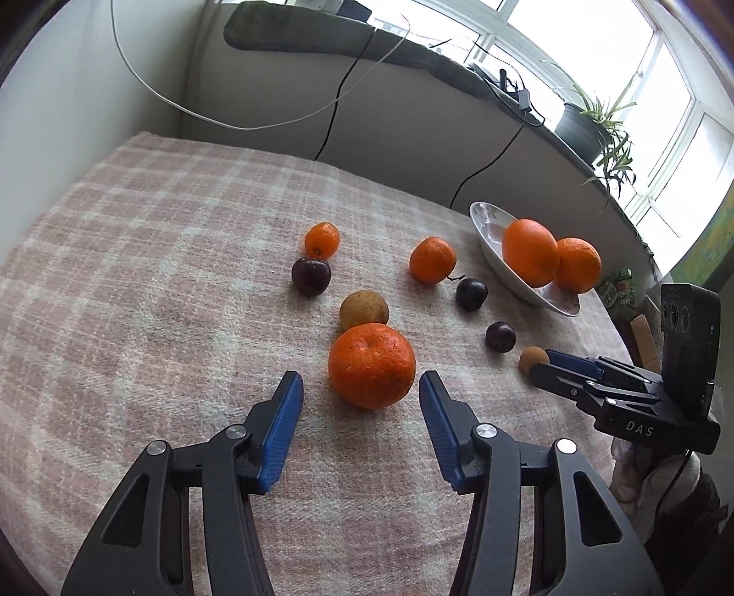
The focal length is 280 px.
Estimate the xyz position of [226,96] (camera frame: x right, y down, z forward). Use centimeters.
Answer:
(-20.7, -32.0, 30.7)

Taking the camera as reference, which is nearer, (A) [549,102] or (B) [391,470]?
(B) [391,470]

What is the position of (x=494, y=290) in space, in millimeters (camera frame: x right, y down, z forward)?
(132, -14, 258)

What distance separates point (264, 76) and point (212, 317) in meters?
0.38

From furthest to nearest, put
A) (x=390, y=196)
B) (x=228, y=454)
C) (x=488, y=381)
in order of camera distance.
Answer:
(x=390, y=196)
(x=488, y=381)
(x=228, y=454)

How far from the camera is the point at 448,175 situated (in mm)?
438

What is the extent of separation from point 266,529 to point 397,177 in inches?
18.81

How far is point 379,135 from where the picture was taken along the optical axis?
1.242ft

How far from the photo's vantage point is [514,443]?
0.07m

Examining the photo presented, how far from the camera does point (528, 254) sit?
24.2 cm

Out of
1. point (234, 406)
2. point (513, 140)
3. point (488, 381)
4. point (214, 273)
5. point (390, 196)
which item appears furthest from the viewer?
point (513, 140)

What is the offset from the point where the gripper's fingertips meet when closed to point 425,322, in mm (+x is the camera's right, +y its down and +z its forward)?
(45, -23, 62)

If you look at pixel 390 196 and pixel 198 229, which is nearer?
pixel 198 229

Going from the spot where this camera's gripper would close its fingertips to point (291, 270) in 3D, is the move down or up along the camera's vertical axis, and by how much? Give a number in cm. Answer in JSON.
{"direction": "up", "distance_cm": 5.5}

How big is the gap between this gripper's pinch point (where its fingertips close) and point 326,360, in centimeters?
2.5

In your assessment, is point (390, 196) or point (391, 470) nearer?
point (391, 470)

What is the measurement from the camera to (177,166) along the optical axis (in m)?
0.20

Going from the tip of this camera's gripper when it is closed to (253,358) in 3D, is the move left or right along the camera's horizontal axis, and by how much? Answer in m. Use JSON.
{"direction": "left", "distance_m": 0.053}

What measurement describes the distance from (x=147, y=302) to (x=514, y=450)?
0.17 m

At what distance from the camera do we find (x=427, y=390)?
0.343 feet

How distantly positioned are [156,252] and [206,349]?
8.0 centimetres

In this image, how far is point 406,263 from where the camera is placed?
0.23 meters

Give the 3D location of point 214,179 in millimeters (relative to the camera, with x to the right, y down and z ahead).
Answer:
(-130, -111, 207)

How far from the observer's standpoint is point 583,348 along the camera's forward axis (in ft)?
0.89

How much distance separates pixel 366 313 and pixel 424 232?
0.520 ft

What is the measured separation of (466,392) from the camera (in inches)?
6.42
